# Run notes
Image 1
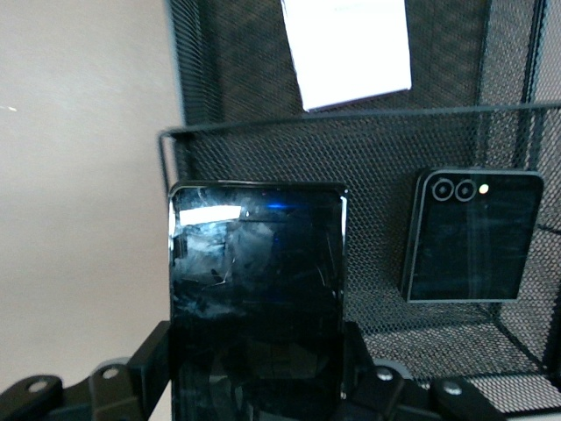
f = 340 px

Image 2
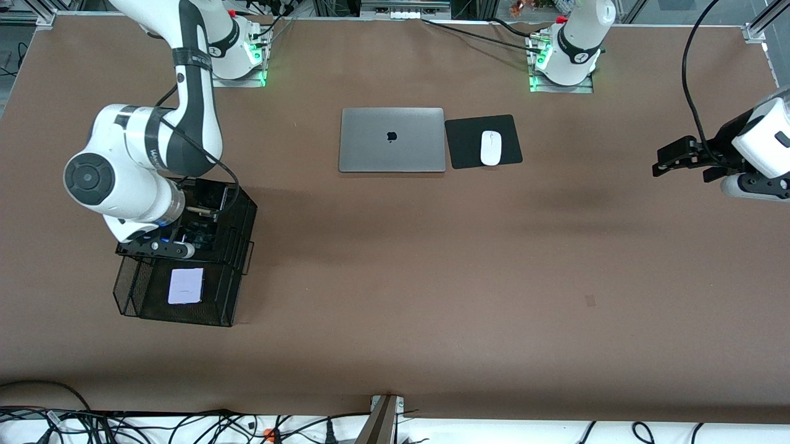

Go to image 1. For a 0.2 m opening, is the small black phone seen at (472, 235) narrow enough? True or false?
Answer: true
